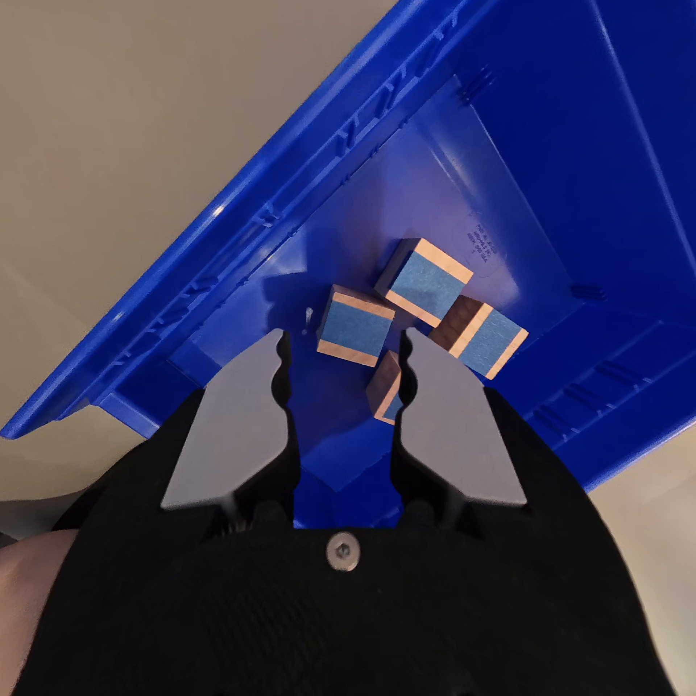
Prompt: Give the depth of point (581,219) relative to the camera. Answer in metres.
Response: Roughly 0.173 metres.

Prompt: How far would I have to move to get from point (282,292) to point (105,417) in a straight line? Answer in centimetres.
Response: Looks like 17.1 centimetres.

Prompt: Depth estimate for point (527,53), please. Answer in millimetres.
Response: 132 millimetres, roughly.

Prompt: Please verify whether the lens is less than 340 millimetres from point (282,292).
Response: Yep

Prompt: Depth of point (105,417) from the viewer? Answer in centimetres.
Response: 22.6 centimetres, roughly.

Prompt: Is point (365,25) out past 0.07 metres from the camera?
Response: Yep

